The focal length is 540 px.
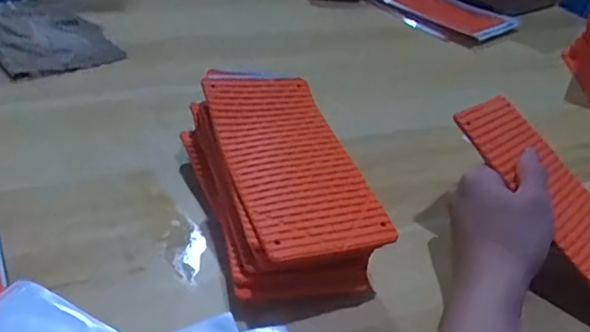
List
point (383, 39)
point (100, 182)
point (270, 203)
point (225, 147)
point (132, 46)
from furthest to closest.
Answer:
point (383, 39) → point (132, 46) → point (100, 182) → point (225, 147) → point (270, 203)

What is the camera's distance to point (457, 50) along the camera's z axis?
0.875 m

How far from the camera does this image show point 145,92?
0.616m

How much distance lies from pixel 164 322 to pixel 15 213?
6.65 inches

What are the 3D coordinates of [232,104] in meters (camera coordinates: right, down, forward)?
(-0.053, -0.052, 0.453)

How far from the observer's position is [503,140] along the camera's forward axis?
44.9 cm

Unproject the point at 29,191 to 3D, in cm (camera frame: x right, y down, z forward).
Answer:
(-22.9, 2.2, 46.2)

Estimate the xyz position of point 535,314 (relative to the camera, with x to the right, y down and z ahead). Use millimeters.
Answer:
(180, 111, 400)

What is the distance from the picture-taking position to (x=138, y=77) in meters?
0.641

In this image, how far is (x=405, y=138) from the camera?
1.928 feet

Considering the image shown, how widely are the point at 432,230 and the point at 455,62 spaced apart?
0.468m

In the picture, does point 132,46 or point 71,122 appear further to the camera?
point 132,46

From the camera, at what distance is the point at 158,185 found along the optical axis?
486 millimetres

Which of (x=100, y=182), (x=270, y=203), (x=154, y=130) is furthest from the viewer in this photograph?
(x=154, y=130)

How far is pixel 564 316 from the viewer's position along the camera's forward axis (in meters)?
0.405

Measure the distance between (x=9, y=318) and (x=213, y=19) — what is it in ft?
2.315

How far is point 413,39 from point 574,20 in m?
0.392

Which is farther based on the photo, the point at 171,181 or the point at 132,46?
the point at 132,46

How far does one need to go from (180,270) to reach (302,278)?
3.64 inches

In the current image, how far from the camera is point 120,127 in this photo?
0.551 metres

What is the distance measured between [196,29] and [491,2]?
26.65 inches

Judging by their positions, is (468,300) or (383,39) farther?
(383,39)

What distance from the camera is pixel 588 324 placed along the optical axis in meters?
0.405
